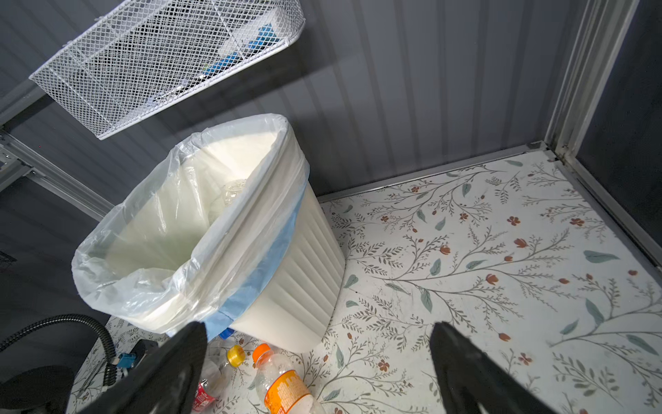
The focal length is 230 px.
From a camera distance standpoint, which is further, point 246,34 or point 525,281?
point 525,281

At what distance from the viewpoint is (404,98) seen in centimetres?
43.7

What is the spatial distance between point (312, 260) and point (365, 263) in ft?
0.542

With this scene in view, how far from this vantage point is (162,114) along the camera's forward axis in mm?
502

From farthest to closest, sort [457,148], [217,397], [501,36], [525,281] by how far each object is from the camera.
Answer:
[457,148], [217,397], [501,36], [525,281]

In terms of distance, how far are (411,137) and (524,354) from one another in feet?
1.223

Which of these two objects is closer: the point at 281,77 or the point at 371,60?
the point at 371,60

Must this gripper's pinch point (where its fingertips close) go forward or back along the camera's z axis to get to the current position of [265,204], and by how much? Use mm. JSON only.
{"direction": "forward", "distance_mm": 132}

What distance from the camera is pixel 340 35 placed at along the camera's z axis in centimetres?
37.3

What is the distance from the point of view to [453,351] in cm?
8.0

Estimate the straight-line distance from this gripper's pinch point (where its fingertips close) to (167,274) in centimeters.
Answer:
16.1

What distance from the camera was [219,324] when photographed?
0.705 ft

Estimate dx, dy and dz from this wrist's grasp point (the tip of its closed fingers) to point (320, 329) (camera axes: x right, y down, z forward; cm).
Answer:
(0.3, 13.9, 27.1)

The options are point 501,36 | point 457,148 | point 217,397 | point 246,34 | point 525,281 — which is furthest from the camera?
point 457,148

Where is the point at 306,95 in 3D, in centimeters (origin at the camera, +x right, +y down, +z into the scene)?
(-2.5, -19.2, 44.9)

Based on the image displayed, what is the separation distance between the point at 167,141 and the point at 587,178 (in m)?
0.864

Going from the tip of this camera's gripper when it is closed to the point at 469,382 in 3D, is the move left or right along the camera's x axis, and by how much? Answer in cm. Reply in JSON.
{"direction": "right", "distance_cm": 4.9}

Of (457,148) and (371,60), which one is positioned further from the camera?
(457,148)

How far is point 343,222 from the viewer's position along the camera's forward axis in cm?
53.0

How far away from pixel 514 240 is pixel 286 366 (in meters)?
0.404

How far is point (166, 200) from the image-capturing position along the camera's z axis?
1.177 ft

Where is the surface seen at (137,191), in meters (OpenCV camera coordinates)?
(-0.260, -0.014, 0.332)

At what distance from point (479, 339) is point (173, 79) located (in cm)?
55.6

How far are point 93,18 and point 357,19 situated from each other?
436 millimetres

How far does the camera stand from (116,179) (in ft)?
2.187

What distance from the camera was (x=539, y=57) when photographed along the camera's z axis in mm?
373

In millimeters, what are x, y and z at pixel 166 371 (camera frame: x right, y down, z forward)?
(-50, 52, 76)
